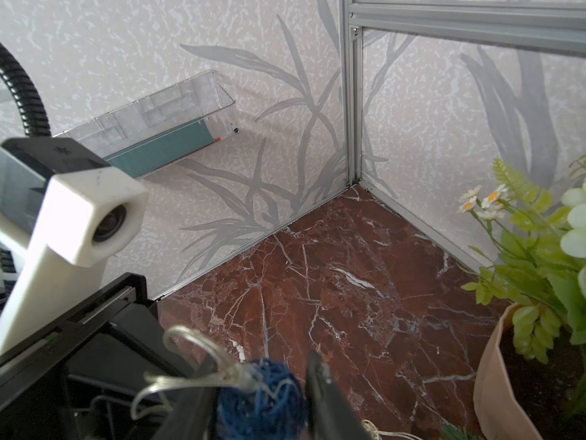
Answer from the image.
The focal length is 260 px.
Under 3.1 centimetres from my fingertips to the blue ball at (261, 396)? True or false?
True
